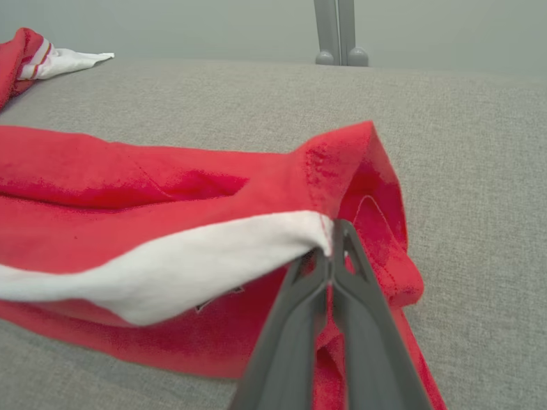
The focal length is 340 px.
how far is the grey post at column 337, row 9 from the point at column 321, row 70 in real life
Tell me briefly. About 0.341m apart.
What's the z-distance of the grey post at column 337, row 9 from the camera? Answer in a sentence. The grey post at column 337, row 9 sits about 0.621m away.
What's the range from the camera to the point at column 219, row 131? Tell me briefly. Around 0.301m.
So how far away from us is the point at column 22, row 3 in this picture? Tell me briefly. About 0.911m from the camera.
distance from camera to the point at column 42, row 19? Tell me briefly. 0.924m.
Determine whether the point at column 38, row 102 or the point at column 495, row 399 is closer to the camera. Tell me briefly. the point at column 495, row 399
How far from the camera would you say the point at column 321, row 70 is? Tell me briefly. Estimated at 0.366m.
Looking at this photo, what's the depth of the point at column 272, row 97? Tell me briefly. About 0.333m from the camera.
